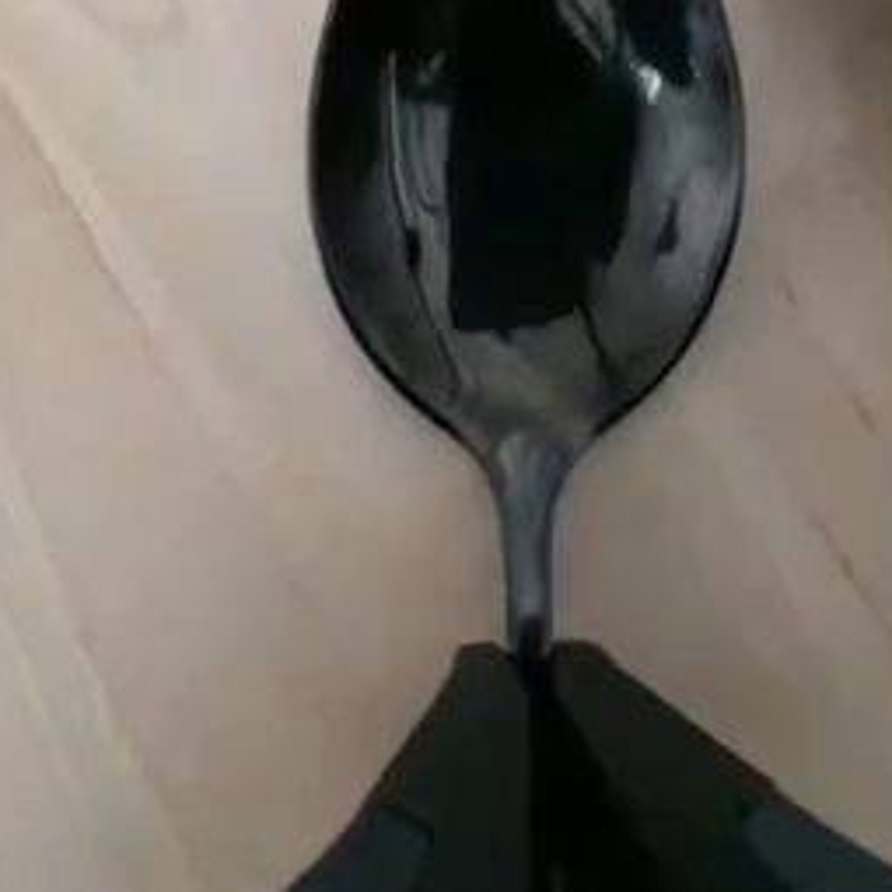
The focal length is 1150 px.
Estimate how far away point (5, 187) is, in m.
0.107
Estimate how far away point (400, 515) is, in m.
0.103
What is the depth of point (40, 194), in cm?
10.7
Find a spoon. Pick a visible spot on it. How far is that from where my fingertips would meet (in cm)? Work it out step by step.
Where the fingertips would meet: pixel (539, 700), depth ≈ 10.9 cm
Spoon: pixel (522, 113), depth ≈ 9.3 cm
Ahead = object depth - fingertip depth = 9.3 - 10.9 = -1.6 cm
Right of the fingertips ≈ -0.3 cm
Down from the fingertips ≈ -5.0 cm
Distance = √(ahead² + right² + down²) = √((-1.6)² + (-0.3)² + (-5.0)²) = 5.3 cm
